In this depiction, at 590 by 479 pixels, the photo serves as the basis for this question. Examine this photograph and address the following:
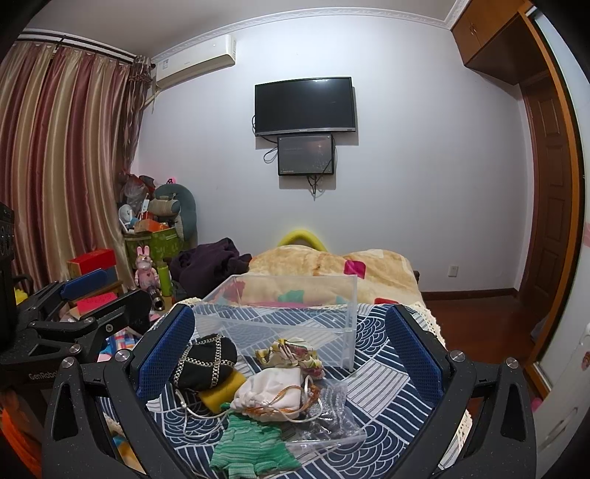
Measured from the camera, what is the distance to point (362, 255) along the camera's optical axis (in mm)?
906

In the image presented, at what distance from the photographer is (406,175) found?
143.4cm

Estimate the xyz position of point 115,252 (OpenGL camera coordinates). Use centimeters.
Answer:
(-142.4, -6.1, -147.7)

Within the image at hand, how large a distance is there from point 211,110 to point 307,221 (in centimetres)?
125.2

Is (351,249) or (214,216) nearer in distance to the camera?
(351,249)

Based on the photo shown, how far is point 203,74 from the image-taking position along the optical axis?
5.032 ft

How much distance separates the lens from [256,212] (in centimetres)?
175.6

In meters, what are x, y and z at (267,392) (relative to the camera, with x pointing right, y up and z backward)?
(-0.021, -0.149, -0.194)

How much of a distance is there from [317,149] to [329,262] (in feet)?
3.041

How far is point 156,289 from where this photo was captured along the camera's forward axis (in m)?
1.040

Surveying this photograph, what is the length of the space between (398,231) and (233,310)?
1.456 m

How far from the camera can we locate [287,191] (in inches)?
65.40

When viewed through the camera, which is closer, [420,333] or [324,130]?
[420,333]

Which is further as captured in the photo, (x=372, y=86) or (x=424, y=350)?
(x=372, y=86)

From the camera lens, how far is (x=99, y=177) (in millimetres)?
1318

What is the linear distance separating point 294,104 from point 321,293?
147.7 cm

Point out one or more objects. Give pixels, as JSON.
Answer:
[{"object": "clear plastic bag", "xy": [328, 416]}]

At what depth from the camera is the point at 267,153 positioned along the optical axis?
1620mm
